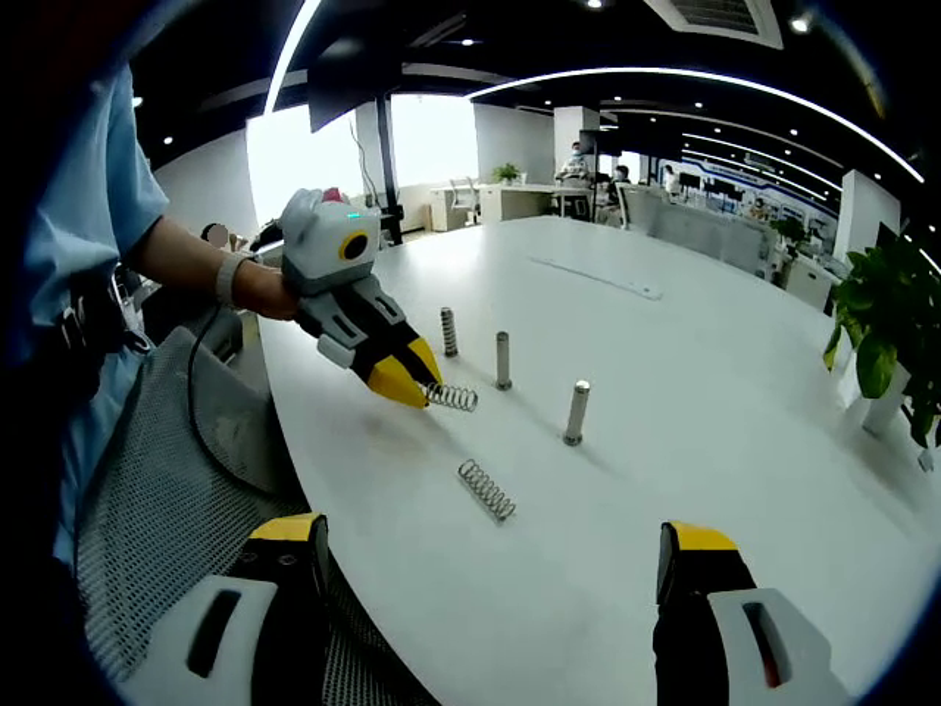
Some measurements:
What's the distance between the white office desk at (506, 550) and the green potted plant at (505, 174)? 4546 mm
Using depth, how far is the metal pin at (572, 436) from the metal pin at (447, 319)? 182 mm
